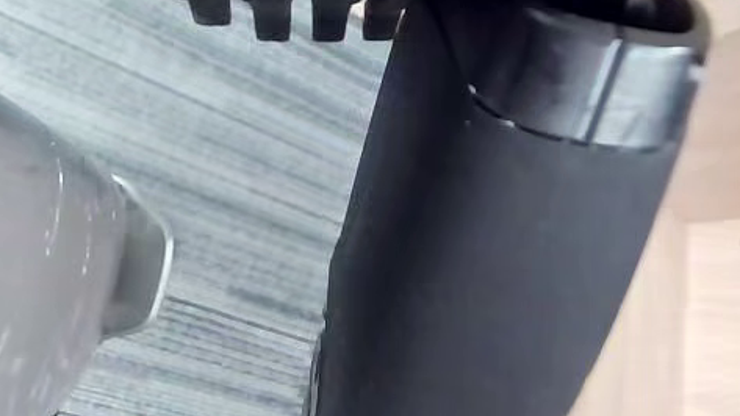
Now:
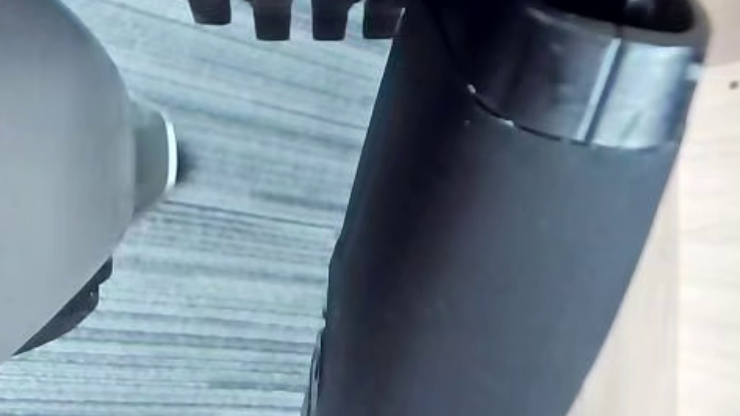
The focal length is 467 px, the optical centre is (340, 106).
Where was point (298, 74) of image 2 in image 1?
[300, 165]
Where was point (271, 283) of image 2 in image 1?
[232, 399]
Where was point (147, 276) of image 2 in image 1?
[97, 370]
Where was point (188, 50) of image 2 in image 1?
[193, 128]
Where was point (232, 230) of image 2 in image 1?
[200, 330]
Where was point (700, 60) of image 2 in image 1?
on the gripper
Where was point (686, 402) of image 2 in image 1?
out of view
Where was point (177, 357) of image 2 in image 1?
out of view
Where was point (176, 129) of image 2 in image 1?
[163, 207]
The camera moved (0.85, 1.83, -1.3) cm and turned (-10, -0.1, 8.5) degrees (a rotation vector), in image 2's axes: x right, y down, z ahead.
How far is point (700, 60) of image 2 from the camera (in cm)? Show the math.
Same point in image 1: it moves with the camera, so can't triangulate
Depth: about 3.8 cm
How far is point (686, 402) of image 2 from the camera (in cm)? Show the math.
Same point in image 1: out of view, so can't triangulate
Depth: about 57.4 cm
